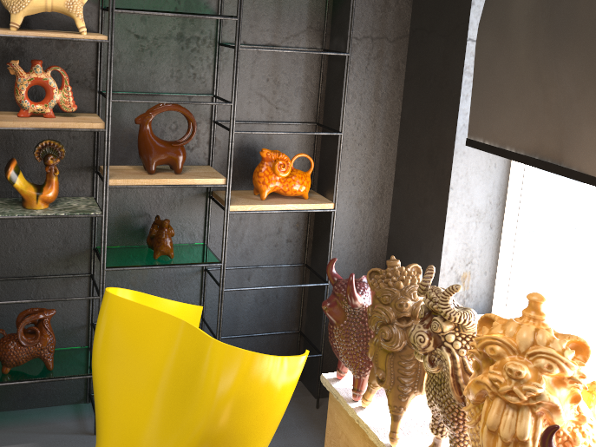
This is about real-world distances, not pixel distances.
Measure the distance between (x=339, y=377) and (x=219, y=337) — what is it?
762 millimetres

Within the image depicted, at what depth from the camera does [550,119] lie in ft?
8.47

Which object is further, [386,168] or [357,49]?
[386,168]

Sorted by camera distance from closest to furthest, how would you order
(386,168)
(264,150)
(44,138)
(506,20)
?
(506,20) → (44,138) → (264,150) → (386,168)

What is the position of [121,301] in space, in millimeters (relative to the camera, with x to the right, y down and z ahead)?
(-524, 231, 2286)

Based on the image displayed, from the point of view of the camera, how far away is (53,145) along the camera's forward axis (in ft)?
9.61

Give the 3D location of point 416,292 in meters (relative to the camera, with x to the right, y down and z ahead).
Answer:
(0.35, 0.20, 2.29)

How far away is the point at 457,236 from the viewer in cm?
319

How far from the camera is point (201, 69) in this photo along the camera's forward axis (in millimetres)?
3221

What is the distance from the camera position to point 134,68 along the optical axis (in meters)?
3.11

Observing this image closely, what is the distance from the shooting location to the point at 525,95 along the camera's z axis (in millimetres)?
2661

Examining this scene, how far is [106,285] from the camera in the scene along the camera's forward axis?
3328 mm

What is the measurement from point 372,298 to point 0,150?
1.64 m

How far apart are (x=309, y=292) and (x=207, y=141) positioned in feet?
2.97

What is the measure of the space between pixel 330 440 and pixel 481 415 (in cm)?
106

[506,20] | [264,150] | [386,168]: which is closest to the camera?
[506,20]

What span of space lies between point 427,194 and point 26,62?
1.73 meters

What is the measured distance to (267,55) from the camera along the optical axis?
331 cm

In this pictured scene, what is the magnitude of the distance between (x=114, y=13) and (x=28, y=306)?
1303 mm

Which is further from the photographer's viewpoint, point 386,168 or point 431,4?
point 386,168

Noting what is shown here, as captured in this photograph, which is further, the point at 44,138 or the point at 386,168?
the point at 386,168

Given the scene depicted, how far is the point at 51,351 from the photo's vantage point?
10.2 ft

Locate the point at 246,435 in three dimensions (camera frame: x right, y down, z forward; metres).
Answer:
(-0.14, 0.57, 2.12)
